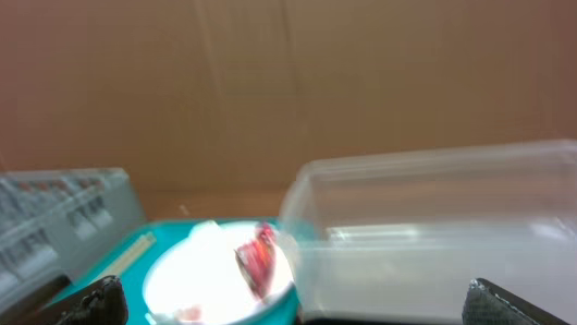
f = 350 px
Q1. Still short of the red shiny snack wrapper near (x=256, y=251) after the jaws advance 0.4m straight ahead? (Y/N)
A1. N

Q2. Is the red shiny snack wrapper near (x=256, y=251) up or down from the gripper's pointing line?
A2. down

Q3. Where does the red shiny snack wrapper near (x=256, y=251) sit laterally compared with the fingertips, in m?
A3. left: 0.048m

